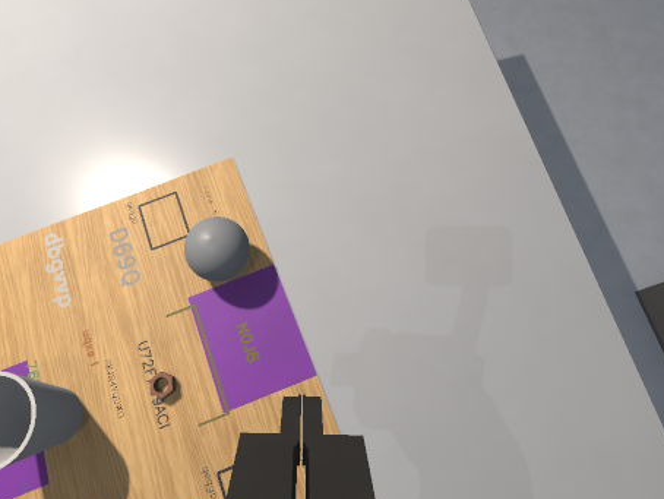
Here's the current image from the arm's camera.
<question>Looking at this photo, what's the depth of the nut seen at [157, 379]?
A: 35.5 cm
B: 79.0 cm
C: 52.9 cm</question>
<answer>A</answer>
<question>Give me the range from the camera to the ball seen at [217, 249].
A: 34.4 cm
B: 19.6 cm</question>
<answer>A</answer>
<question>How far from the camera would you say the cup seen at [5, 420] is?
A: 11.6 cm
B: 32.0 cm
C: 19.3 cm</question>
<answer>B</answer>
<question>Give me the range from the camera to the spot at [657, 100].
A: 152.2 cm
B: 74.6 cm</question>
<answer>A</answer>
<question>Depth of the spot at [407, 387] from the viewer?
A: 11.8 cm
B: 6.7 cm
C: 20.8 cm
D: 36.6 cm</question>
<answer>D</answer>
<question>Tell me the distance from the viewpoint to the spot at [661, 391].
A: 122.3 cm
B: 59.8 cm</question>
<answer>A</answer>
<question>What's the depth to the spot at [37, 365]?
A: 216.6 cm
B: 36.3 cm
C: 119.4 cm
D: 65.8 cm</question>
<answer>B</answer>
